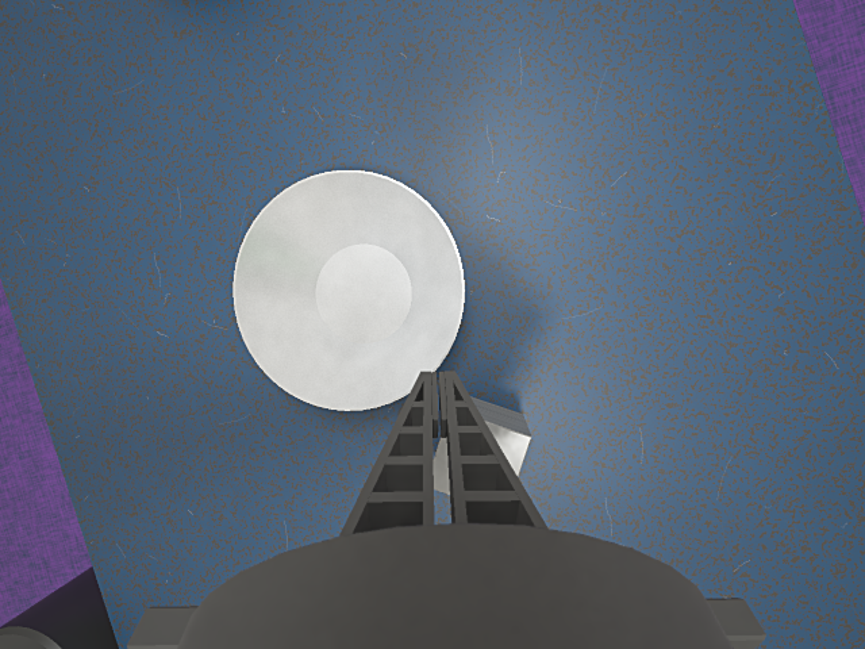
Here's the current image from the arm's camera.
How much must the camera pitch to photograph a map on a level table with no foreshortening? 8°.
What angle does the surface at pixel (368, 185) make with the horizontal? 48°.
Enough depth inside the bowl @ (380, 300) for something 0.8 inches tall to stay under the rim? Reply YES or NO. YES.
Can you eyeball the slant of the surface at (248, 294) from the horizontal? 49°.
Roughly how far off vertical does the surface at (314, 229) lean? 46°.
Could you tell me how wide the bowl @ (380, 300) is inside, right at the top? 4.8 inches.
